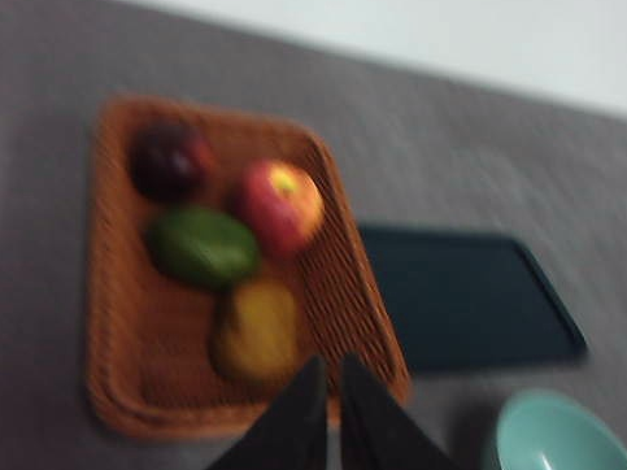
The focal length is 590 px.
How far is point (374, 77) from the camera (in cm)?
81.1
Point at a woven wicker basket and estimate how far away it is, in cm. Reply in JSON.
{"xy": [156, 386], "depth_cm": 37.3}
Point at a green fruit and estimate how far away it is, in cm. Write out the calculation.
Location: (199, 246)
Edge pixels: (148, 229), (257, 265)
Size in the image = √((257 − 148)² + (265 − 229)²) = 115 px
True size ≈ 8.1 cm
Depth = focal length × true size ÷ size in the image = 590 × 8.1 ÷ 115 = 41.6 cm
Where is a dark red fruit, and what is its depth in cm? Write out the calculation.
Location: (170, 157)
Edge pixels: (130, 161), (213, 161)
Size in the image = 213 − 130 = 83 px
True size ≈ 6.2 cm
Depth = focal length × true size ÷ size in the image = 590 × 6.2 ÷ 83 = 44.1 cm
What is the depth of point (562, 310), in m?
0.602
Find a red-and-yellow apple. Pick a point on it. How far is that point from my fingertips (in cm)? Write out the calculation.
Where the fingertips would meet: at (339, 372), depth ≈ 12.3 cm
Red-and-yellow apple: at (279, 197), depth ≈ 44.3 cm
Forward = object depth − fingertip depth = 44.3 − 12.3 = 32.0 cm
Right of the fingertips ≈ -4.2 cm
Down from the fingertips ≈ -5.4 cm
Total distance = √(forward² + right² + down²) = √(32.0² + (-4.2)² + (-5.4)²) = 32.7 cm
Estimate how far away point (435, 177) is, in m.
0.696
